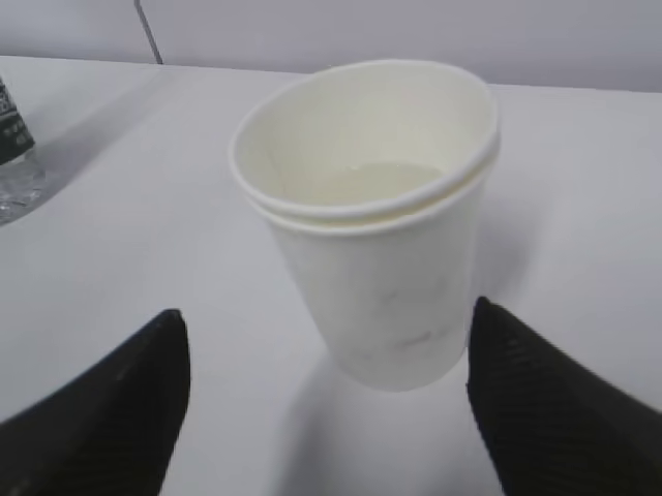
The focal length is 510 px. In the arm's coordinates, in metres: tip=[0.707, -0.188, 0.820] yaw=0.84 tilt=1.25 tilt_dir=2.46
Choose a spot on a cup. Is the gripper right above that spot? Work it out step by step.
Cup: at (373, 227)
Where the gripper would land: (355, 448)
Error right in the image ≈ 0.013 m
Error up in the image ≈ 0.012 m
Image right, in the arm's axes = (cos(yaw), sin(yaw)) = (cos(0.84), sin(0.84)) = (0.667, 0.745)
Image up, in the arm's axes = (-sin(yaw), cos(yaw)) = (-0.745, 0.667)
Move = error right × image right + error up × image up = 0.013 × (0.667, 0.745) + 0.012 × (-0.745, 0.667) = (0.000, 0.018) m
New position = tip + move = (0.707, -0.188) + (0.000, 0.018) = (0.707, -0.170) m
Distance to move = √(0.000² + 0.018²) = 0.018 m
Lined up (within 0.02 m)? 0.018 < 0.02, so yes
